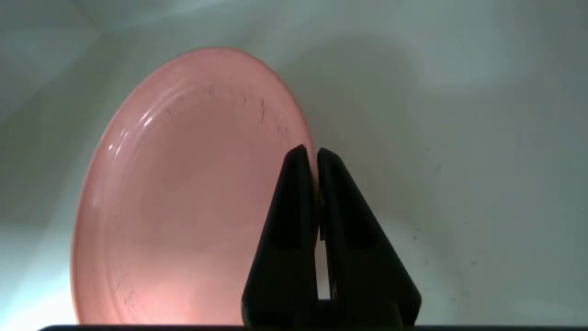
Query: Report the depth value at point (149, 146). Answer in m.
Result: Roughly 0.178 m.
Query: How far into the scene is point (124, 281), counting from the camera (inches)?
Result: Roughly 6.6 in.
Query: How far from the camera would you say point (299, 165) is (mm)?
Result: Roughly 103 mm.
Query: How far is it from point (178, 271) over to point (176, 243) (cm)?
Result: Roughly 1.5 cm.
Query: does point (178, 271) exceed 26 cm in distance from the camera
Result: No.
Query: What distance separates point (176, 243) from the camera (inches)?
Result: Roughly 6.5 in.
